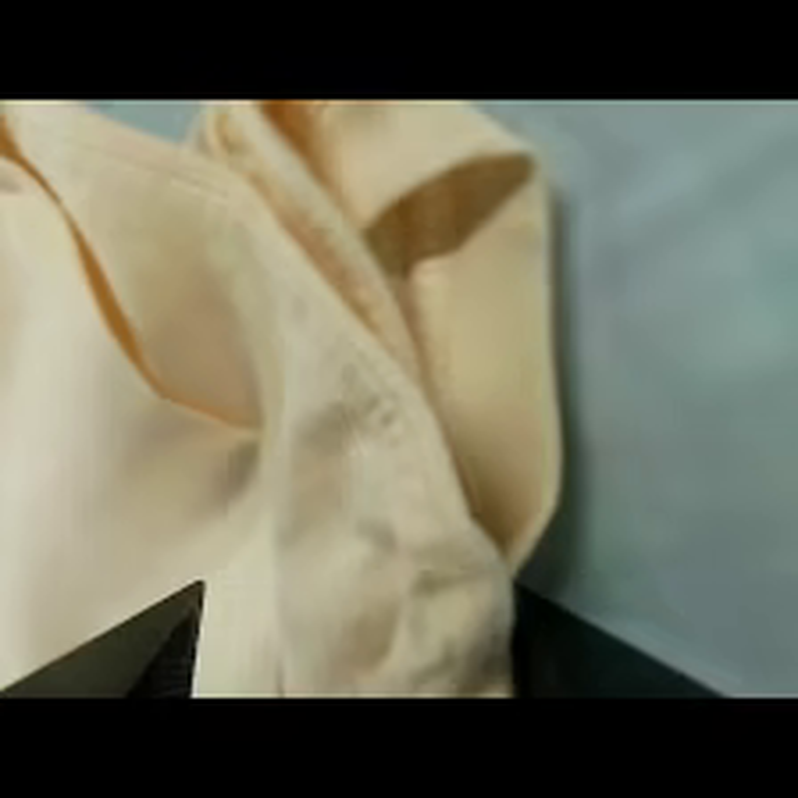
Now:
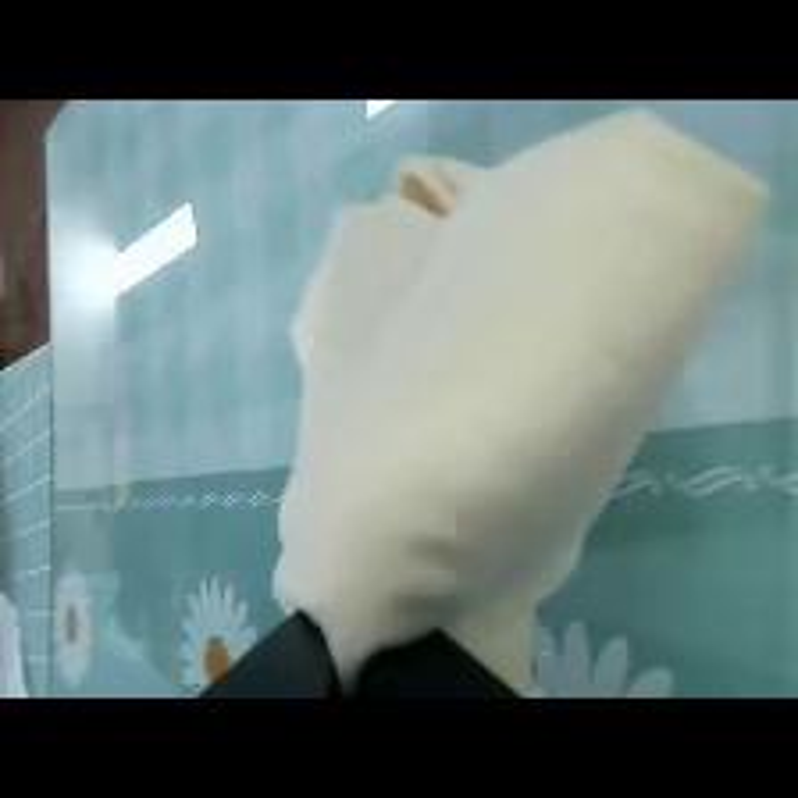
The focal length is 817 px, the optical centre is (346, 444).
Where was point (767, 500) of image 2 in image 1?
out of view
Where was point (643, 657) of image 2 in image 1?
out of view
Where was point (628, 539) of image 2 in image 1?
out of view
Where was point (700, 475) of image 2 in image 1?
out of view
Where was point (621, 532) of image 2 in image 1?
out of view
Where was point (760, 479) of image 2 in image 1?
out of view
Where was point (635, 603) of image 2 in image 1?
out of view
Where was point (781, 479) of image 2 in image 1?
out of view
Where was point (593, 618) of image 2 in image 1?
out of view
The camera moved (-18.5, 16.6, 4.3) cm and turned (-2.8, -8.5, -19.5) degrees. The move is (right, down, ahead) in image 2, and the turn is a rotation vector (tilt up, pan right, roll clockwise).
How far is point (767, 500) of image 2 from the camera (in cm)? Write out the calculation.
Same point in image 1: out of view, so can't triangulate
Depth ~ 24.9 cm
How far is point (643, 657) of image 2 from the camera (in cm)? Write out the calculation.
Same point in image 1: out of view, so can't triangulate
Depth ~ 28.5 cm
